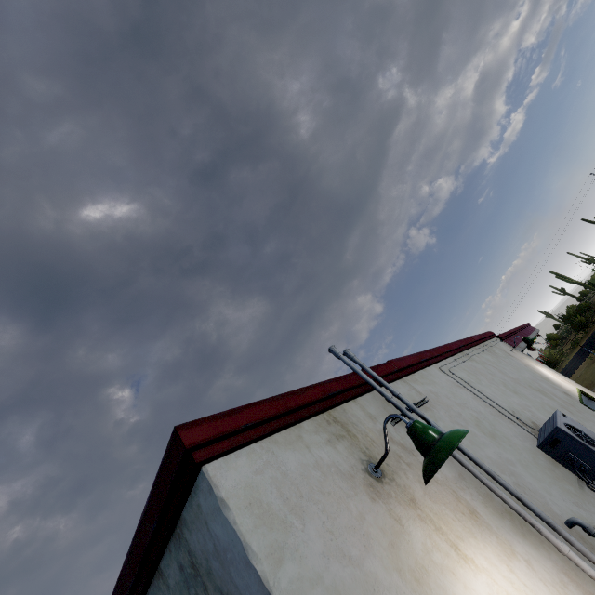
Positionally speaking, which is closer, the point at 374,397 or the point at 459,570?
the point at 459,570

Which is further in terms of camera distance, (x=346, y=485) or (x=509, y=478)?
(x=509, y=478)

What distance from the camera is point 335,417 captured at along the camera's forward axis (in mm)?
2650

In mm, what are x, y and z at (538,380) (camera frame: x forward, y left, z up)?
(7031, -5702, -1967)

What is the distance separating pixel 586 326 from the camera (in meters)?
33.2

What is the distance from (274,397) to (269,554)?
1055mm

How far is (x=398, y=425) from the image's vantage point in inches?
116

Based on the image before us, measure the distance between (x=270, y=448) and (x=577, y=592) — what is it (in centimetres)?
234

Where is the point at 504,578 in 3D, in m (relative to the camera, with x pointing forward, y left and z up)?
(1.91, -1.33, -1.80)

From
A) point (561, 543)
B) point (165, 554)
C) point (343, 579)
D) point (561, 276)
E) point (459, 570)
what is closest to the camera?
point (343, 579)

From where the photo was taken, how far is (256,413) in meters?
2.18

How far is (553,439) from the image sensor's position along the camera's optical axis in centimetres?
360

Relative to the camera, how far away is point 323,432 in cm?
242

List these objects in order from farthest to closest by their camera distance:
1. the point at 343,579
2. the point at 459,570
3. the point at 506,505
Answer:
the point at 506,505 → the point at 459,570 → the point at 343,579

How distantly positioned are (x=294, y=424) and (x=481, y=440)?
243 cm

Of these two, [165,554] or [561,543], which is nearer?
[165,554]

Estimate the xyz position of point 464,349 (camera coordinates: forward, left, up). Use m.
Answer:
(6.55, -3.67, -1.14)

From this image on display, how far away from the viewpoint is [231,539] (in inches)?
60.9

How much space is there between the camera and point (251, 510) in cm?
163

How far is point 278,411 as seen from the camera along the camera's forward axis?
2297 mm

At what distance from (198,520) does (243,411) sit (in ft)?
2.15

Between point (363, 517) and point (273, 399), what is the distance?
3.23 feet

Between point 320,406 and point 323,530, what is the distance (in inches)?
38.8
